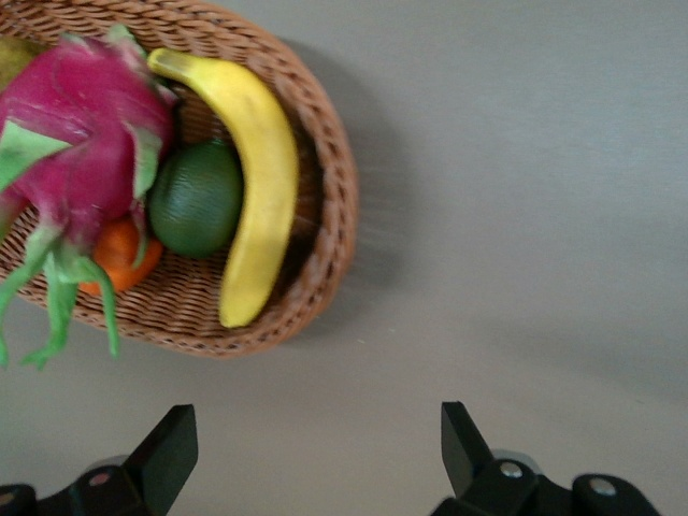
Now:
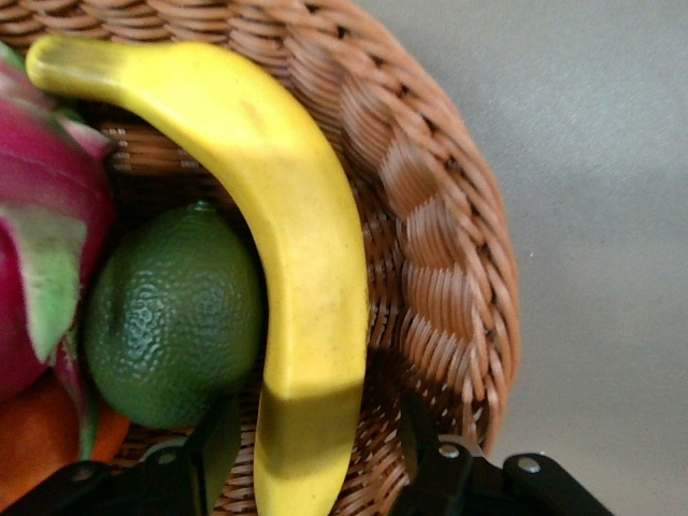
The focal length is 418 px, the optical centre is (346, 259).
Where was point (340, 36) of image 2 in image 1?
[294, 76]
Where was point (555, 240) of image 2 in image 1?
[416, 203]
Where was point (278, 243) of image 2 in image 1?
[252, 169]
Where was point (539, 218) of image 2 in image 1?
[409, 188]
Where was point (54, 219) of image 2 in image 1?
[149, 135]
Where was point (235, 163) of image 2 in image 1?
[238, 125]
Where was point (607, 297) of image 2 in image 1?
[441, 243]
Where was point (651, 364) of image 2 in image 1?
[461, 288]
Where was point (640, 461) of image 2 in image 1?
[446, 345]
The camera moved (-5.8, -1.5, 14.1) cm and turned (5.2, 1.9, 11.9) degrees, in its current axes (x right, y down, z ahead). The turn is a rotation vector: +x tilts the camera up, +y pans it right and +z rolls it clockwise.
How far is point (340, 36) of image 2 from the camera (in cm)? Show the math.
In image 1: (294, 76)
Lens distortion: small
Corrected for the turn = (294, 76) rotated by (-5.2, -1.9, -11.9) degrees = (250, 134)
Parallax in y = 134 − 36 = 98 px
Pixels from centre = 134 − 259 = -125 px
Depth = (focal length × move down − pixels from centre × move ahead) / parallax = (418 × (-1.5) − (-125) × 14.1) / 98 = (-627 − (-1762.5)) / 98 = 1135.5 / 98 = 11.6 cm
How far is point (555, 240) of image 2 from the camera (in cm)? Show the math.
In image 1: (416, 203)
Lens distortion: small
Corrected for the turn = (416, 203) rotated by (-5.2, -1.9, -11.9) degrees = (392, 230)
Parallax in x = 392 − 555 = -163 px
Pixels from centre = 392 − 346 = 46 px
Depth = (focal length × move right − pixels from centre × move ahead) / parallax = (418 × (-5.8) − 46 × 14.1) / (-163) = (-2424.4 − 648.6) / (-163) = -3073 / (-163) = 18.9 cm
